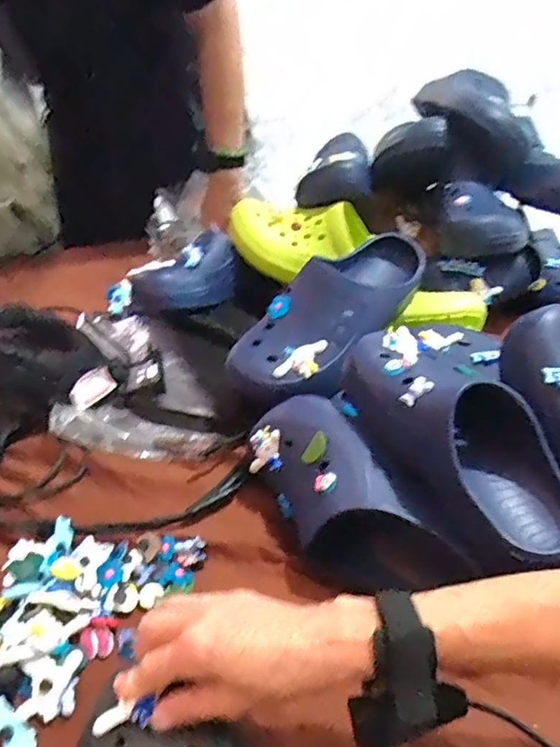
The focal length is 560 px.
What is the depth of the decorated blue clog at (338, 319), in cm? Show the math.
Edge pixels: (398, 234), (254, 402)
Actual size ~ 24.8 cm
Size in pixels = sqrt((398 - 254)**2 + (402 - 234)**2) = 221 px
Distance = focal length * actual size / size in pixels = 560 * 24.8 / 221 = 62.8 cm
